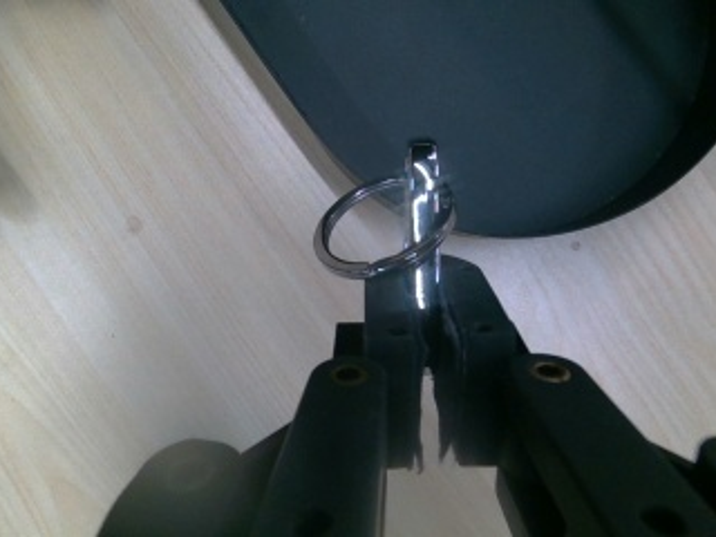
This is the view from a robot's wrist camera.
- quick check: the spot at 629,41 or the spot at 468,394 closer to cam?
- The spot at 468,394.
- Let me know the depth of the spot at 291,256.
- About 0.179 m.
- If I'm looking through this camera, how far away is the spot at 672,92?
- About 0.170 m.
